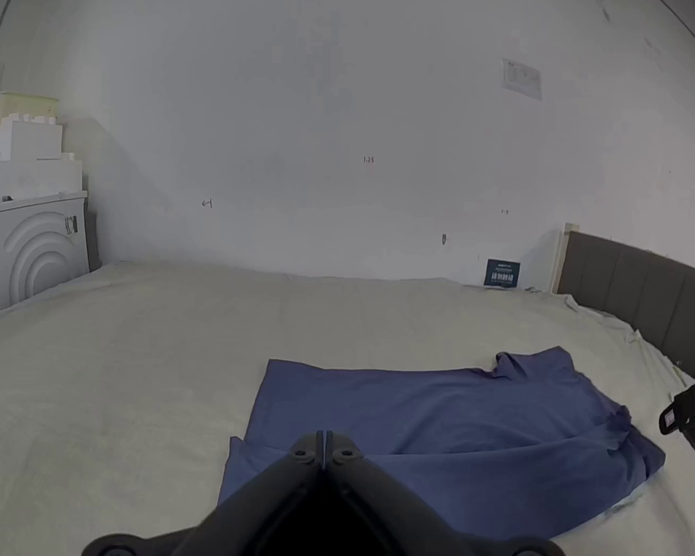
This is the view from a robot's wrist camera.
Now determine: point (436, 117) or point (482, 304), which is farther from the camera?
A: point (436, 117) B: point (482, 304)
A
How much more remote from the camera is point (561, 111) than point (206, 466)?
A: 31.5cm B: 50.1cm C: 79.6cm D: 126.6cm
C
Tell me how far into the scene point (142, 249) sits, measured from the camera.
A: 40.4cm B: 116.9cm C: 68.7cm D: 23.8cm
B
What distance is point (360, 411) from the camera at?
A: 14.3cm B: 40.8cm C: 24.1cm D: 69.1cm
B
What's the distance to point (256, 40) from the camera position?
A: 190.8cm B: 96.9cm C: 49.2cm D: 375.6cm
B
